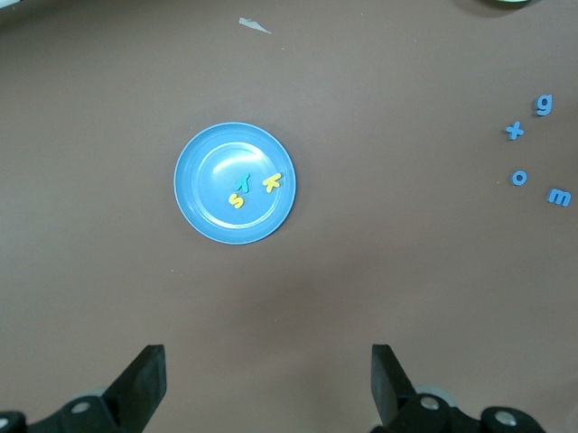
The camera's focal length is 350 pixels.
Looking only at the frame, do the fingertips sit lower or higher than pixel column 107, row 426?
higher
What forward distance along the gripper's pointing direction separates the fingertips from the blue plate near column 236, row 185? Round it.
approximately 0.43 m
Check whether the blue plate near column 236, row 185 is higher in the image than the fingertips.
yes
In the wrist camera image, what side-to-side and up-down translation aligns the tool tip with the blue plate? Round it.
left by 0.08 m, up by 0.08 m
